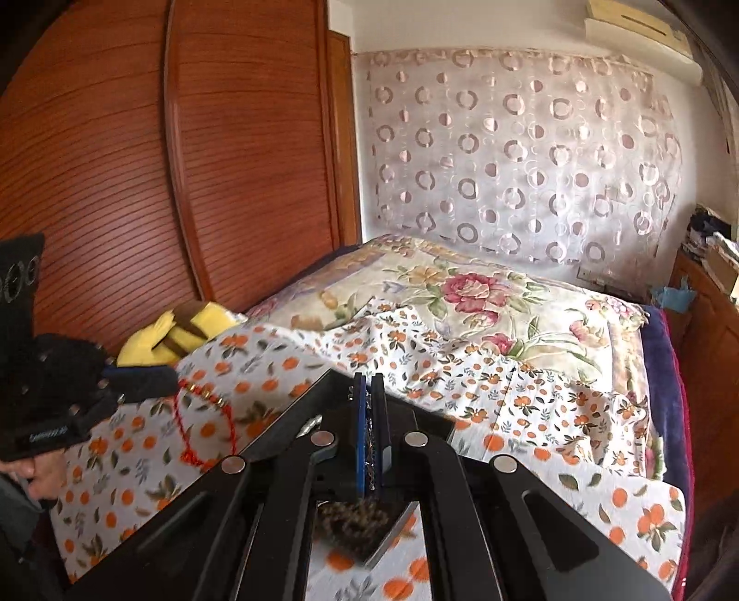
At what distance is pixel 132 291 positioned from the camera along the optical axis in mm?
643

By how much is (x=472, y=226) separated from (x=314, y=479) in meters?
2.034

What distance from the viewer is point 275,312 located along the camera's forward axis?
0.839 metres

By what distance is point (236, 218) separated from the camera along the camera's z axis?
34.28 inches

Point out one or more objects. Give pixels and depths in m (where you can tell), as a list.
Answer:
- wooden wardrobe (138, 185): 0.563 m
- red cord bracelet (202, 426)
- box (406, 513): 0.154 m

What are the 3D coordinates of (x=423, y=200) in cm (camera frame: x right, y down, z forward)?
(40.8, -81.8, 195.4)

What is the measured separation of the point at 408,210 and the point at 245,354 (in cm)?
194.0

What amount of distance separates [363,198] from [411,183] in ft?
1.494

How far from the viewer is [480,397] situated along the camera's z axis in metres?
0.593

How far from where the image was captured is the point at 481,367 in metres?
0.685

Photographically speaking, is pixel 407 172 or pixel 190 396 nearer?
pixel 190 396

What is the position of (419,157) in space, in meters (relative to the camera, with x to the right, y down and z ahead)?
(0.368, -1.106, 1.804)

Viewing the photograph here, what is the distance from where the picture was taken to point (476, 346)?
0.684 metres

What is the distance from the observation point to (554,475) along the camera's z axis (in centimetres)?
18.7

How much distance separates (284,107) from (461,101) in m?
1.245

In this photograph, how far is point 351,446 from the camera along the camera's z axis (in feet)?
0.259

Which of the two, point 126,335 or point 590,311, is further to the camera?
point 590,311

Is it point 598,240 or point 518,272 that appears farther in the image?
point 598,240
